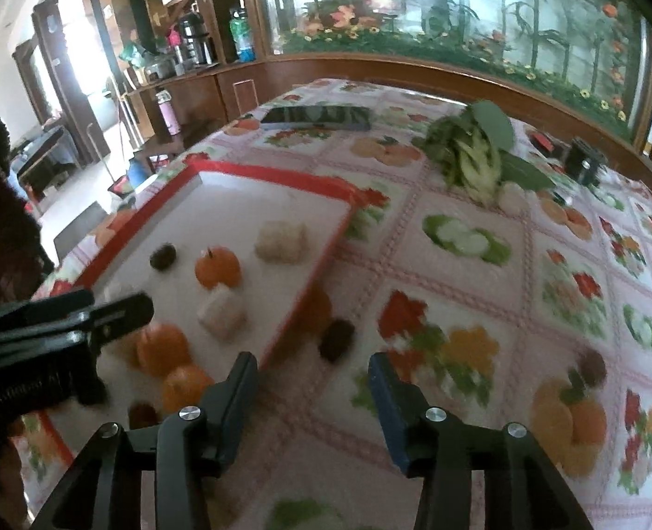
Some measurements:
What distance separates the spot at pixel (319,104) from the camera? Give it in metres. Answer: 0.446 metres.
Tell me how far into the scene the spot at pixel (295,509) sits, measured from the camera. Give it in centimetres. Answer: 11.1 centimetres.
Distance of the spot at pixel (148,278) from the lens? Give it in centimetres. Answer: 21.7 centimetres.
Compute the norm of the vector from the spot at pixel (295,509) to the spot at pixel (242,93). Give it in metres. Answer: 1.519 metres.
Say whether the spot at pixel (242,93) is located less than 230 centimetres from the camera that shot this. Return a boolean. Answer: True
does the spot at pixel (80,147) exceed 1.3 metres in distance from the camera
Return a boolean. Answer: True
